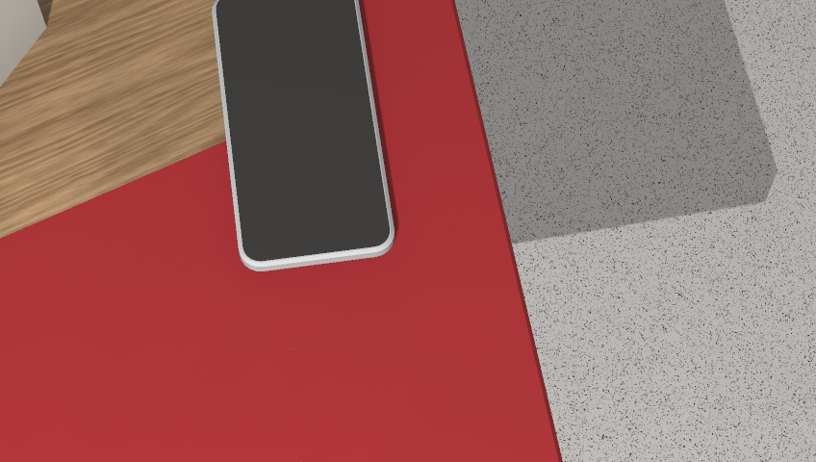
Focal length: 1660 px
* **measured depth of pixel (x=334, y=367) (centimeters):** 70.8
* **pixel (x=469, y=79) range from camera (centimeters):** 76.8
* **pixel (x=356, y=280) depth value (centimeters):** 72.5
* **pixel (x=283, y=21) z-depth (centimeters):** 77.0
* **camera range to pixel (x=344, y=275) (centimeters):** 72.6
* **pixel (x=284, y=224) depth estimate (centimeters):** 72.6
